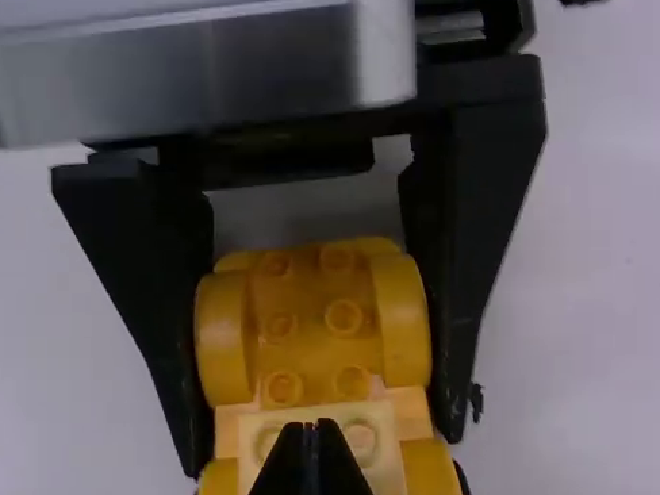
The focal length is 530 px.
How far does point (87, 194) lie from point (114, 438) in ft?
0.25

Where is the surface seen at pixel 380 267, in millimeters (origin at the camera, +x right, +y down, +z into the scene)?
(11, 5, 122)

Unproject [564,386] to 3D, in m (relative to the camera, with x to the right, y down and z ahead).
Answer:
(0.063, 0.037, 0.143)

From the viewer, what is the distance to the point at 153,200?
102 millimetres

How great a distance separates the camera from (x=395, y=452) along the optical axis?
101 millimetres

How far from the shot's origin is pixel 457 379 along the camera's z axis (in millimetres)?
123

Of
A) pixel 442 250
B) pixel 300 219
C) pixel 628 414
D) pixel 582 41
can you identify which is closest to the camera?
pixel 442 250

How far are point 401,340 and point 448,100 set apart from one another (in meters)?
0.05

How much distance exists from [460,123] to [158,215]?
6.1 cm

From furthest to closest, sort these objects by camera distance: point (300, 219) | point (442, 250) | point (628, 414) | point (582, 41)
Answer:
point (582, 41), point (300, 219), point (628, 414), point (442, 250)

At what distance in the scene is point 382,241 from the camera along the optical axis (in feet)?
0.45

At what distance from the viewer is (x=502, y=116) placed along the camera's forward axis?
100mm

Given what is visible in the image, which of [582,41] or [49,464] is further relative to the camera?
[582,41]

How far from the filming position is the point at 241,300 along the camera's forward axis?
0.388 ft

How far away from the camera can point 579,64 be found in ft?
0.64

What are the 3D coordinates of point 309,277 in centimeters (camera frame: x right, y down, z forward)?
(-0.5, 0.7, 12.7)

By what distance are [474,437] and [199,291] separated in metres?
0.08

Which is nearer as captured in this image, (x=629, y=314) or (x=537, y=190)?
(x=629, y=314)

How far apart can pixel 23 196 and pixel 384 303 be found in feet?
0.45

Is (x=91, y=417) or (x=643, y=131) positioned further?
(x=643, y=131)

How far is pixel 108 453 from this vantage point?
14.0 cm

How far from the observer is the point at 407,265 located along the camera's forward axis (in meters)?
0.12

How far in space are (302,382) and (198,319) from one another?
2.7cm
